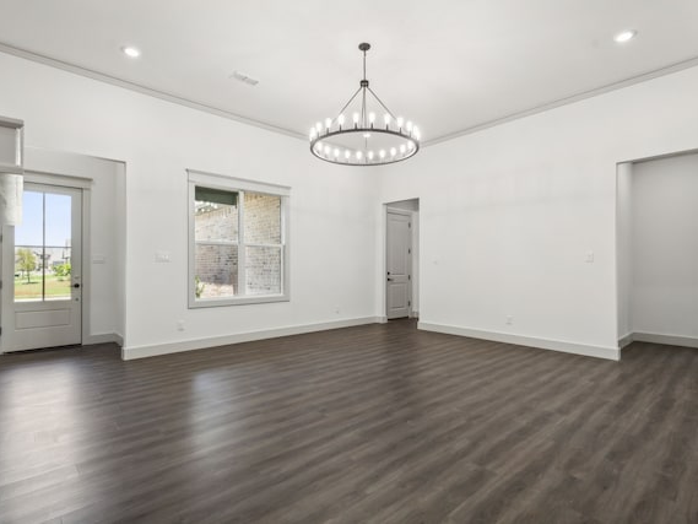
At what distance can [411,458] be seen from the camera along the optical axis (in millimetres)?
2301

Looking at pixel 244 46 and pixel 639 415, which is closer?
pixel 639 415

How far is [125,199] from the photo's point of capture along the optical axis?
15.5ft

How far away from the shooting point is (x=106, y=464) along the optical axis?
88.7 inches

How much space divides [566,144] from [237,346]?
18.0ft

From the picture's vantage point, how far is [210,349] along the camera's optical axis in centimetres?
530

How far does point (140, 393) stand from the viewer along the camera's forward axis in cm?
349

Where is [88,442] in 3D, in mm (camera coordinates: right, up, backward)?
(-1776, -1233, -2535)

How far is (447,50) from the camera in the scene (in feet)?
13.0

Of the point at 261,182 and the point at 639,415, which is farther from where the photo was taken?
the point at 261,182

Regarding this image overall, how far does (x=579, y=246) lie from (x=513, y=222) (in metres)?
0.98

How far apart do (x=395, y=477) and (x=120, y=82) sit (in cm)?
533

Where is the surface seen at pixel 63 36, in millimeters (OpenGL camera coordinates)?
(-2907, 2296, -3774)

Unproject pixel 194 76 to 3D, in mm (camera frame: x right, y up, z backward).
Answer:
(-1903, 2282, -4572)

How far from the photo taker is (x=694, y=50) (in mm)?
3980

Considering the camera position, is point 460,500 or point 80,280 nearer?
point 460,500

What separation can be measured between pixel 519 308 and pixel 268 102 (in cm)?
477

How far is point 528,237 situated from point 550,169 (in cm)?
100

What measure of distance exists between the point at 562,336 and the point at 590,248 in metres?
1.26

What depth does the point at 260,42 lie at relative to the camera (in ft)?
12.6

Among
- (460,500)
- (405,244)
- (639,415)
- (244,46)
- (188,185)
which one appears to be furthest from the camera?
(405,244)

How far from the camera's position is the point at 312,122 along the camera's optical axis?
597 centimetres

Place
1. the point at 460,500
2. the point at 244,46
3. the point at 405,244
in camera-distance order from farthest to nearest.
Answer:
the point at 405,244, the point at 244,46, the point at 460,500
